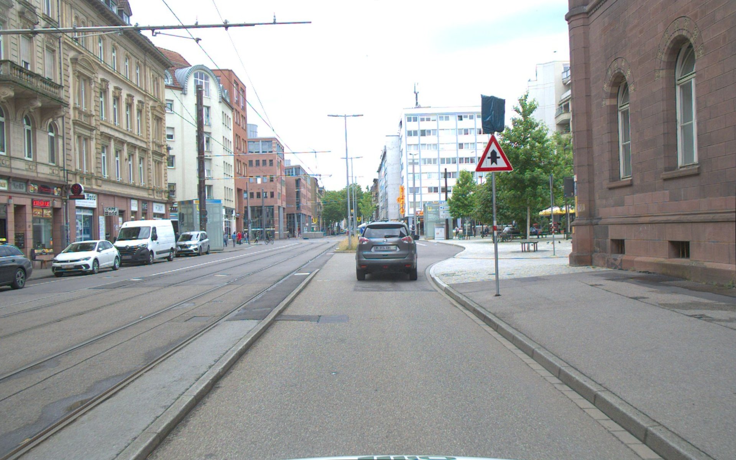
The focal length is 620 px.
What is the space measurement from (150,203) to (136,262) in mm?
16250

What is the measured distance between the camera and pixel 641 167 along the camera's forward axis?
15.3 metres

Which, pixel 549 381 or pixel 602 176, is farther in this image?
pixel 602 176

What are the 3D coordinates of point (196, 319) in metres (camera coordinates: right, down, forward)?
(-3.07, 1.53, 10.71)

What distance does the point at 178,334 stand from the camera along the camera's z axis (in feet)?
29.5

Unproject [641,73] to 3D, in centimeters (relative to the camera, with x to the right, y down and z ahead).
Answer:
(654, -357, 1512)

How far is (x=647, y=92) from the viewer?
14.9 metres

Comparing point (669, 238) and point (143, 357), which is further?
point (669, 238)

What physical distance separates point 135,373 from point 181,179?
65.7 m

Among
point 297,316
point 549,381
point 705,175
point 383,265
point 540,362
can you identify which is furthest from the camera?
point 383,265

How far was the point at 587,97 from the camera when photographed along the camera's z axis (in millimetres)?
18307

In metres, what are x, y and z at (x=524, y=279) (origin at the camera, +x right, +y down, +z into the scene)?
(3.70, 1.25, 15.18)

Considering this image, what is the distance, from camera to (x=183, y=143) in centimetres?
6930

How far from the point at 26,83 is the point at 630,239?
90.2ft

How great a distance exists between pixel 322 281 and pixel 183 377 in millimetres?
12169

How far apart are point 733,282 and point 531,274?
19.3ft

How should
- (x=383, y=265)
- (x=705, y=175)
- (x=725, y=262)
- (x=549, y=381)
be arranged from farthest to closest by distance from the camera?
(x=383, y=265) → (x=705, y=175) → (x=725, y=262) → (x=549, y=381)

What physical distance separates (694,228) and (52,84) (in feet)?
99.8

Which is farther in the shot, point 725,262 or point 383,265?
point 383,265

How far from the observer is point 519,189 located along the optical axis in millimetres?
32394

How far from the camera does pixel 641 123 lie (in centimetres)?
1519

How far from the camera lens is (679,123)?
46.1 ft

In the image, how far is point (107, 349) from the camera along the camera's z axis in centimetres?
802
